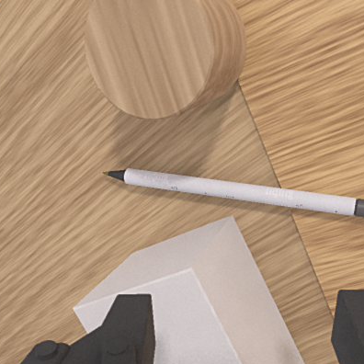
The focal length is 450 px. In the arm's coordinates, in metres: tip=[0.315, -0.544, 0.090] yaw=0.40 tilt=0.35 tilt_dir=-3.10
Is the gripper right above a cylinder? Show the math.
Cylinder: at (163, 53)
Spot straight below the gripper: (292, 207)
Gap right in the picture ≈ -0.041 m
Gap up in the picture ≈ 0.066 m
Picture right, in the arm's axes = (cos(yaw), sin(yaw)) = (cos(0.40), sin(0.40)) = (0.921, 0.389)
Picture up, in the arm's axes = (-sin(yaw), cos(yaw)) = (-0.389, 0.921)
Move = gap right × picture right + gap up × picture up = -0.041 × (0.921, 0.389) + 0.066 × (-0.389, 0.921) = (-0.063, 0.045) m
Target = tip + move = (0.315, -0.544) + (-0.063, 0.045) = (0.252, -0.499) m
Distance to move = √((-0.063)² + 0.045²) = 0.077 m
Lined up (within 0.02 m)? 0.077 ≥ 0.02, so no
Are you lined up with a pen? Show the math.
Pen: at (255, 193)
Spot straight below the gripper: (292, 207)
Gap right in the picture ≈ -0.017 m
Gap up in the picture ≈ 0.006 m
Picture right, in the arm's axes = (cos(yaw), sin(yaw)) = (cos(0.40), sin(0.40)) = (0.921, 0.389)
Picture up, in the arm's axes = (-sin(yaw), cos(yaw)) = (-0.389, 0.921)
Move = gap right × picture right + gap up × picture up = -0.017 × (0.921, 0.389) + 0.006 × (-0.389, 0.921) = (-0.018, -0.001) m
Target = tip + move = (0.315, -0.544) + (-0.018, -0.001) = (0.297, -0.545) m
Distance to move = √((-0.018)² + (-0.001)²) = 0.018 m
Lined up (within 0.02 m)? 0.018 < 0.02, so yes
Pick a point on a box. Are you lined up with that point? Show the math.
Box: at (212, 341)
Spot straight below the gripper: (292, 207)
Gap right in the picture ≈ -0.022 m
Gap up in the picture ≈ -0.040 m
Picture right, in the arm's axes = (cos(yaw), sin(yaw)) = (cos(0.40), sin(0.40)) = (0.921, 0.389)
Picture up, in the arm's axes = (-sin(yaw), cos(yaw)) = (-0.389, 0.921)
Move = gap right × picture right + gap up × picture up = -0.022 × (0.921, 0.389) + (-0.040) × (-0.389, 0.921) = (-0.005, -0.045) m
Target = tip + move = (0.315, -0.544) + (-0.005, -0.045) = (0.310, -0.589) m
Distance to move = √((-0.005)² + (-0.045)²) = 0.045 m
Lined up (within 0.02 m)? 0.045 ≥ 0.02, so no
